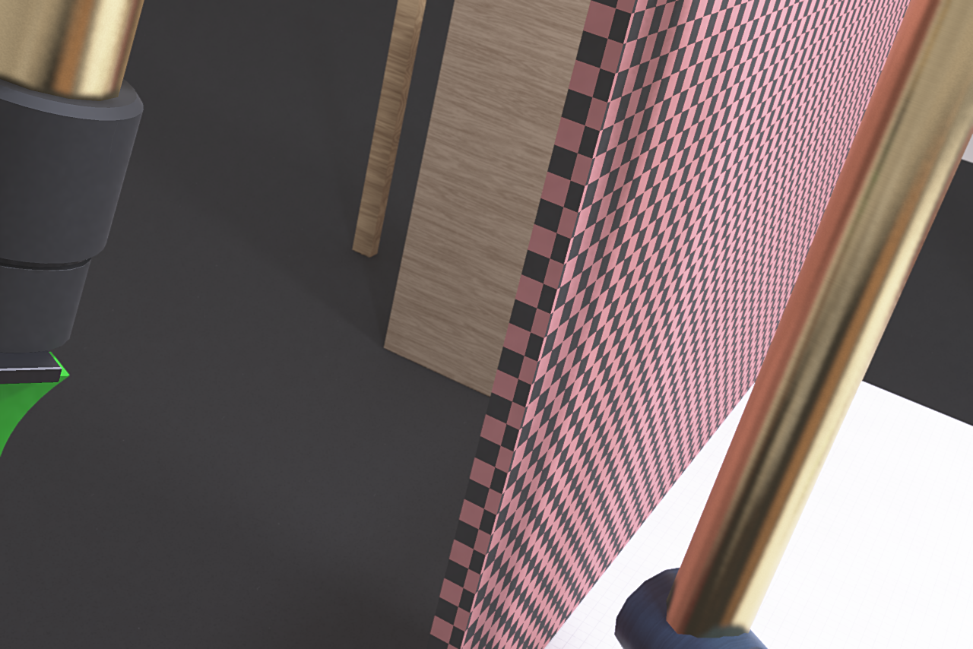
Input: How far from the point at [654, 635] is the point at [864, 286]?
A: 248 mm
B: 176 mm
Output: A
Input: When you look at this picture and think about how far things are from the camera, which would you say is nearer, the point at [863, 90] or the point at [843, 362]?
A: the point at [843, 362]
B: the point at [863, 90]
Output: A
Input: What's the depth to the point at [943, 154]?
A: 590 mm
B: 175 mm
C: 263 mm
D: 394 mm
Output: A
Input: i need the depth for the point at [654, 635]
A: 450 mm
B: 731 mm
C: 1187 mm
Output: B
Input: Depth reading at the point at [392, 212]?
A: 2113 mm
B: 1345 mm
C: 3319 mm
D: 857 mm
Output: C
